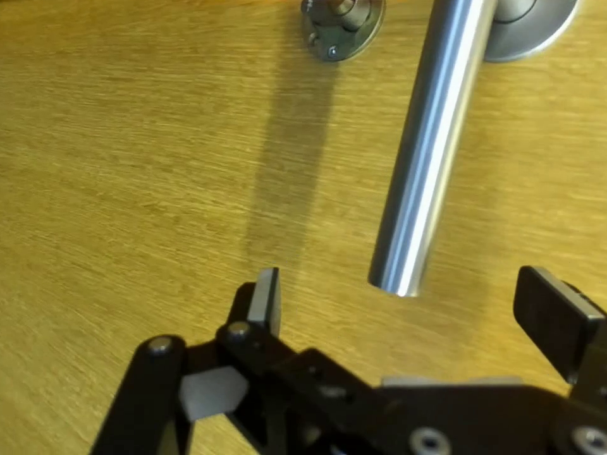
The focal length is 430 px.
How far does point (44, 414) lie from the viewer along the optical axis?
390 mm

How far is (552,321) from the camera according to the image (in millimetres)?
131

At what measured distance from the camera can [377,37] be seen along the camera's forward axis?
0.213 m

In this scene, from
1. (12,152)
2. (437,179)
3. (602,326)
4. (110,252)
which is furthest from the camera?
(12,152)

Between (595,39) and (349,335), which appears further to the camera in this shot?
(349,335)

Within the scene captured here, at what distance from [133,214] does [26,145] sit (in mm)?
194

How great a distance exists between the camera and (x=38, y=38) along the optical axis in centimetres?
42.4

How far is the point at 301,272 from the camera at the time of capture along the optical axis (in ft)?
0.767

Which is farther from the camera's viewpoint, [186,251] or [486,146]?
[186,251]

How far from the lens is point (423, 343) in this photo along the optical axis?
19.4 cm

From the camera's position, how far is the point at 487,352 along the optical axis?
178 mm

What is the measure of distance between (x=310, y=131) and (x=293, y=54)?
4.7cm

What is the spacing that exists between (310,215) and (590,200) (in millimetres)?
126

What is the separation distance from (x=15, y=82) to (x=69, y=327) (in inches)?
10.43

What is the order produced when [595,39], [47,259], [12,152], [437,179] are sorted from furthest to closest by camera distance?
[12,152]
[47,259]
[595,39]
[437,179]

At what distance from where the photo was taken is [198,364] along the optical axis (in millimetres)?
106

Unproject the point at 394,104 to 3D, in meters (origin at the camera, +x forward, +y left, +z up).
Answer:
(0.207, -0.044, 0.059)

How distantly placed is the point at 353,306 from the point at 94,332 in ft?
0.777

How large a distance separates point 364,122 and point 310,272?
83 millimetres

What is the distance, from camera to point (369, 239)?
0.211 meters

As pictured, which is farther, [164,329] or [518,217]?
[164,329]

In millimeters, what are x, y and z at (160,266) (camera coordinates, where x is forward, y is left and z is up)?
(303, 99, -28)

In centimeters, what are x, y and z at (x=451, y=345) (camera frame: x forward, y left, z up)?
(18.7, -6.4, -5.1)
